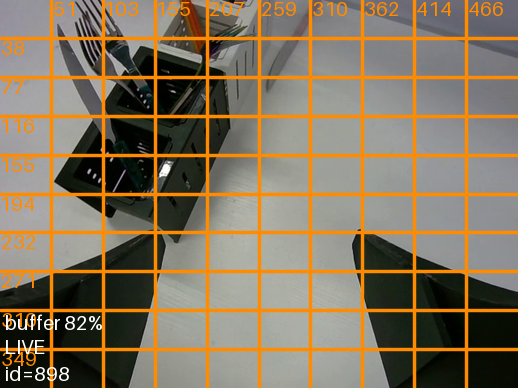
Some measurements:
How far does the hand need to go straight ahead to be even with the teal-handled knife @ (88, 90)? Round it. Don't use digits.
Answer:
Eight inches.
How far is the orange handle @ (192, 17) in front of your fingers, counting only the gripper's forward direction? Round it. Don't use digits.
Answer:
Fourteen inches.
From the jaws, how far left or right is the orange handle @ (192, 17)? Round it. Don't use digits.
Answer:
Left: three inches.
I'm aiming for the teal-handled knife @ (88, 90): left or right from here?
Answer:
Left.
